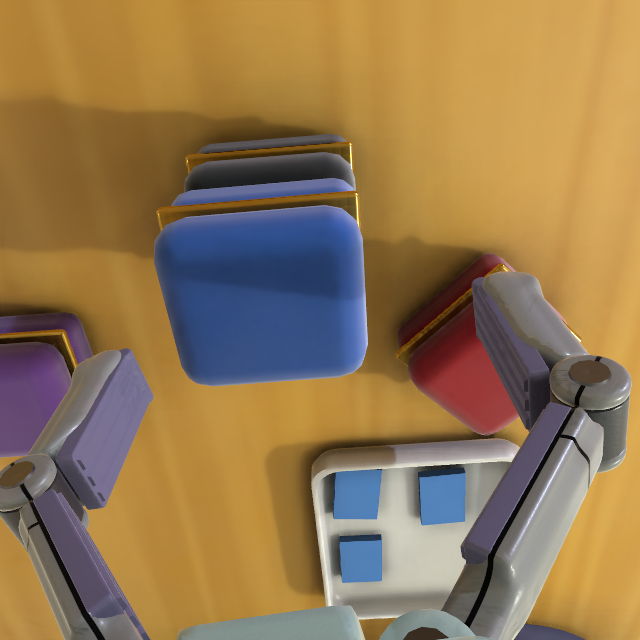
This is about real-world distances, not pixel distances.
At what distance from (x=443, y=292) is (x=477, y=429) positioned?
5.3cm

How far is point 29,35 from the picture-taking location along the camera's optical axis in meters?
0.174

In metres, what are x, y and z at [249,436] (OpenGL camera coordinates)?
(-0.033, -0.054, -0.262)

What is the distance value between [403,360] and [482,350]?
1.33 inches

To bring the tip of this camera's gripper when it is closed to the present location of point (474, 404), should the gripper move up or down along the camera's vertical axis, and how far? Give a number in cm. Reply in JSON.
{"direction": "down", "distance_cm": 2.3}

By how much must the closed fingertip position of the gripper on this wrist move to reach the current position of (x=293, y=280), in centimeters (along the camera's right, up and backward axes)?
(-0.2, 1.7, -0.5)

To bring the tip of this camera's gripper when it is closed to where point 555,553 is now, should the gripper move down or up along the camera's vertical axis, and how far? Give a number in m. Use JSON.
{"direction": "down", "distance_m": 0.024}

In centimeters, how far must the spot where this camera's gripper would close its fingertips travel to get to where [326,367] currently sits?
2.0

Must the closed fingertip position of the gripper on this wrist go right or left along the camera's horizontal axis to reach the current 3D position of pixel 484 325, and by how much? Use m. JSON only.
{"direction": "right", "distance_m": 0.039}

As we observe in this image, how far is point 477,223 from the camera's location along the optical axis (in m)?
0.208

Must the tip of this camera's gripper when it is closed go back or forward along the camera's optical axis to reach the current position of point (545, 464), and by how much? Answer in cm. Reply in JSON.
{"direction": "back", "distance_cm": 5.1}

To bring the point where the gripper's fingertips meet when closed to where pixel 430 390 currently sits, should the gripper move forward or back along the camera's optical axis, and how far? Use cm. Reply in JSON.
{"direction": "forward", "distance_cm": 7.2}

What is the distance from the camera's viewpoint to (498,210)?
0.205m

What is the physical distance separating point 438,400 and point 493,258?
0.056m

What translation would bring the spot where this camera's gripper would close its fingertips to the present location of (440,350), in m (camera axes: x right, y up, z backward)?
(0.046, -0.003, -0.067)

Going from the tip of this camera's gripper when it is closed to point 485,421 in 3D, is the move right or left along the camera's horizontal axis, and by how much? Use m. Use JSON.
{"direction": "right", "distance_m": 0.065}

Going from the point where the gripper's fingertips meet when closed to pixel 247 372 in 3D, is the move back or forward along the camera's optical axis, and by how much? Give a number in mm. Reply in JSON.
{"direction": "forward", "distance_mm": 19}

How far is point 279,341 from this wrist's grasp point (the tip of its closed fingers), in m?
0.015

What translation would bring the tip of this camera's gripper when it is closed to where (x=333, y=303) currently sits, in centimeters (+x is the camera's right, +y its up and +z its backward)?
(0.7, 1.1, -0.8)

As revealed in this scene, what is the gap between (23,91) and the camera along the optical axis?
182 mm
